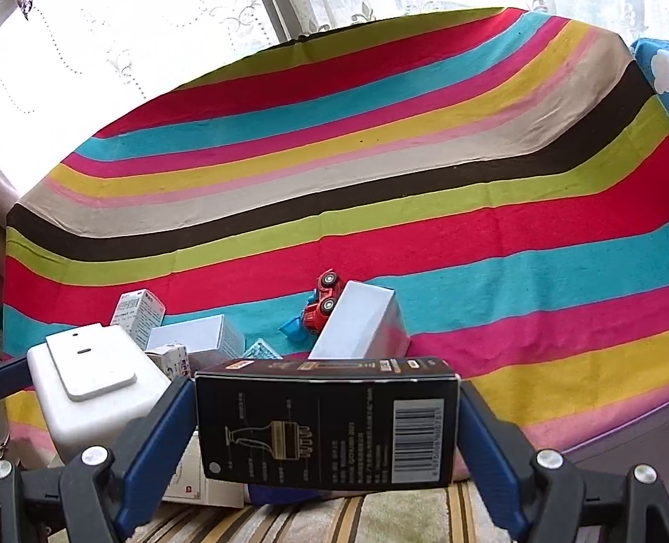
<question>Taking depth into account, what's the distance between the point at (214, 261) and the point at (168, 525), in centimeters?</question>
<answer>29.3 centimeters.</answer>
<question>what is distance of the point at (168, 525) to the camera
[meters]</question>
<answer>0.192 meters.</answer>
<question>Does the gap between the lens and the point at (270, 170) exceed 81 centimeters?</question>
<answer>Nope.</answer>
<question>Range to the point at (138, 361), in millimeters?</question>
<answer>145 millimeters.</answer>
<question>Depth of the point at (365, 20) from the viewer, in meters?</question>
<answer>0.521 meters.</answer>
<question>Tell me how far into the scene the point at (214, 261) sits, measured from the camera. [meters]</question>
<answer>0.414 meters.</answer>
